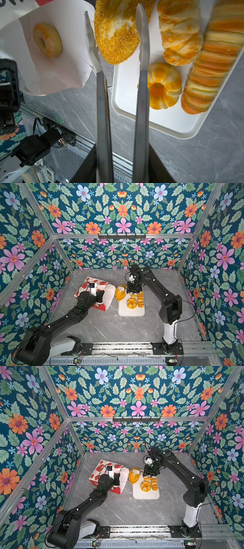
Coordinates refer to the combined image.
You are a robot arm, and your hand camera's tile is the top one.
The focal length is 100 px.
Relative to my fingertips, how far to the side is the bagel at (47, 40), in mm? 203 mm left
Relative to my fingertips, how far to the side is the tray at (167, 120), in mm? 118 mm right
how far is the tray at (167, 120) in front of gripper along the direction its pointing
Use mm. ~139 mm
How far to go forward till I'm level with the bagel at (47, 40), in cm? ~25 cm
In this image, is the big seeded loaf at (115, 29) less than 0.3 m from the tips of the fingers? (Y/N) Y
